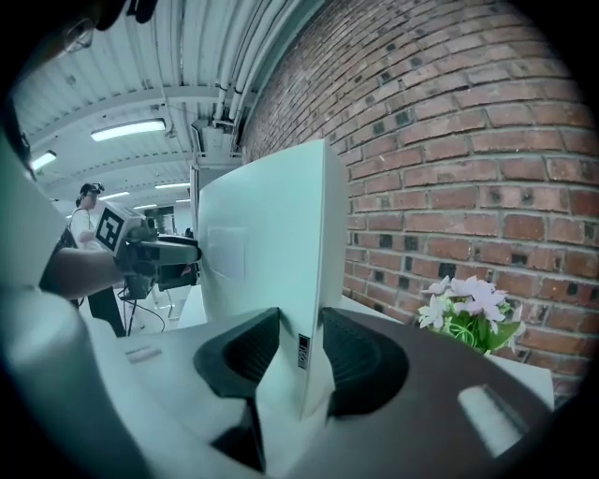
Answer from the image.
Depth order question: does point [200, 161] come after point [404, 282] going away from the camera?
yes
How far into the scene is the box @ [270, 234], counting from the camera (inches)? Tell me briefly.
Roughly 4.3 inches from the viewpoint.
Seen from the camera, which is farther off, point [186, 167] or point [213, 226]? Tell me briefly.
Point [186, 167].
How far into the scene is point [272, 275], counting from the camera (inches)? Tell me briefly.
Roughly 4.3 inches.
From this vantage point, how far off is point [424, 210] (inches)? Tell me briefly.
Around 11.2 inches.
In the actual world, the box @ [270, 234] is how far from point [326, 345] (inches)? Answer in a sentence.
That's roughly 3.8 inches.
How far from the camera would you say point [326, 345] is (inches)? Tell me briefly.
3.7 inches or so.
